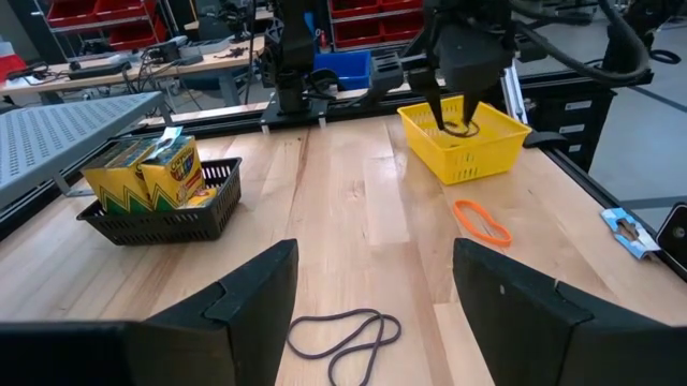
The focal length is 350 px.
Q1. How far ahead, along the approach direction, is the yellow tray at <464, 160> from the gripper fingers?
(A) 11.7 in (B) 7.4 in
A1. (A)

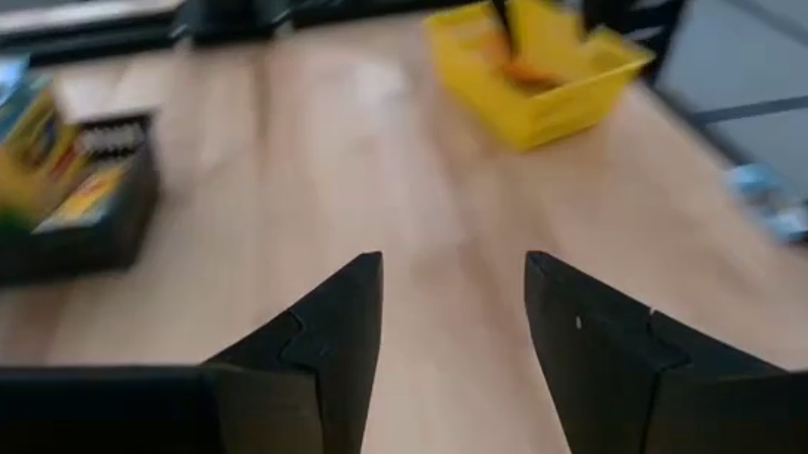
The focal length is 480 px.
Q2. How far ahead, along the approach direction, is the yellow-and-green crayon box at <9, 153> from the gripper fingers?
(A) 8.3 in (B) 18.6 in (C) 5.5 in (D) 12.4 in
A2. (C)

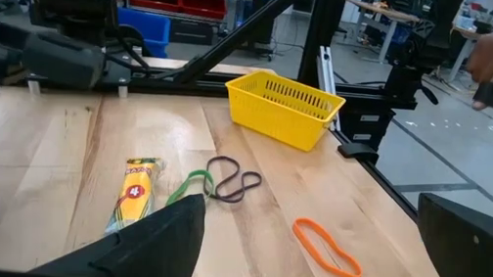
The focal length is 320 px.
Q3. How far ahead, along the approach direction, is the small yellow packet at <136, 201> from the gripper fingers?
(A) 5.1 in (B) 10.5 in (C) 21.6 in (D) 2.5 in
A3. (A)

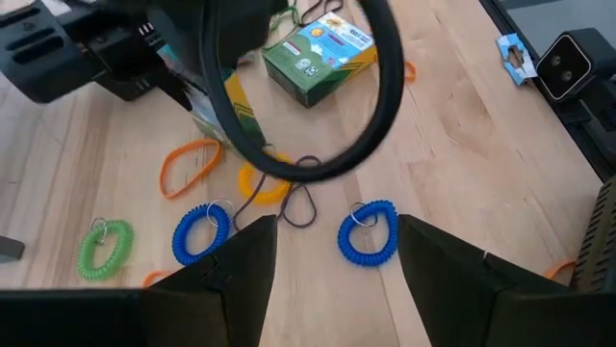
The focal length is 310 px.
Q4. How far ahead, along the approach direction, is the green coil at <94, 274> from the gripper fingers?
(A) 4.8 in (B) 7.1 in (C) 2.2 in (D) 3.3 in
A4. (A)

